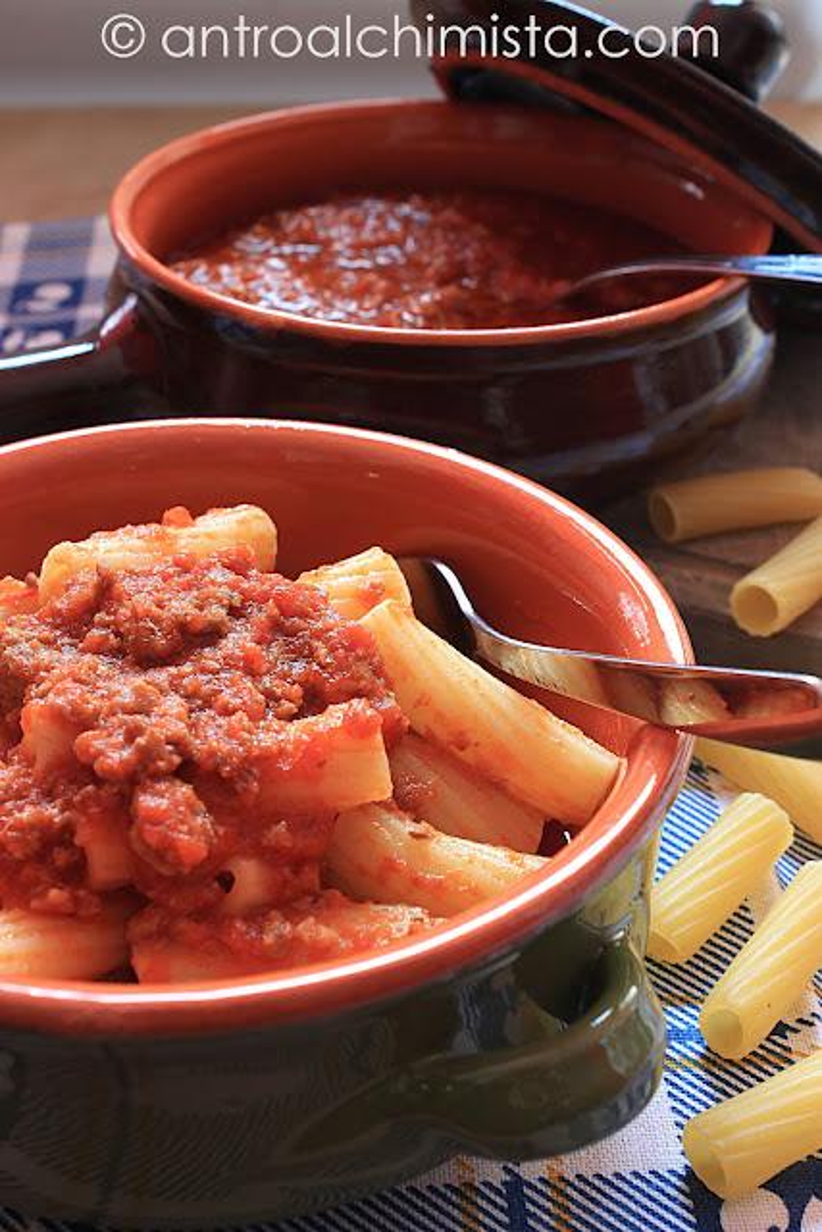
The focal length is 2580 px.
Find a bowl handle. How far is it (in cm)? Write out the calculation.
Pixel: (520, 1080)
Edges: (293, 1157), (663, 1030)
Apparent size = √((663 - 293)² + (1157 - 1030)²) = 391 px
Physical size ≈ 5.9 cm
Depth = focal length · physical size / apparent size = 2580 · 5.9 / 391 = 38.9 cm
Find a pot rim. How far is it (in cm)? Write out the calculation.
Pixel: (353, 330)
Edges: (110, 203), (740, 289)
Apparent size = √((740 - 110)² + (289 - 203)²) = 636 px
Physical size ≈ 14.1 cm
Depth = focal length · physical size / apparent size = 2580 · 14.1 / 636 = 57.2 cm
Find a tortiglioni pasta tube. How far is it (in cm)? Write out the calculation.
Pixel: (715, 876)
Edges: (651, 955), (774, 805)
Apparent size = √((774 - 651)² + (955 - 805)²) = 194 px
Physical size ≈ 3.7 cm
Depth = focal length · physical size / apparent size = 2580 · 3.7 / 194 = 49.2 cm
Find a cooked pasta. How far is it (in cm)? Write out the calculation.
Pixel: (489, 720)
Edges: (362, 622), (597, 805)
Apparent size = √((597 - 362)² + (805 - 622)²) = 298 px
Physical size ≈ 5.1 cm
Depth = focal length · physical size / apparent size = 2580 · 5.1 / 298 = 44.2 cm
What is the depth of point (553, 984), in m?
0.41
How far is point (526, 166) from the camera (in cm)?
68.0
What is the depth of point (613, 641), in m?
0.46
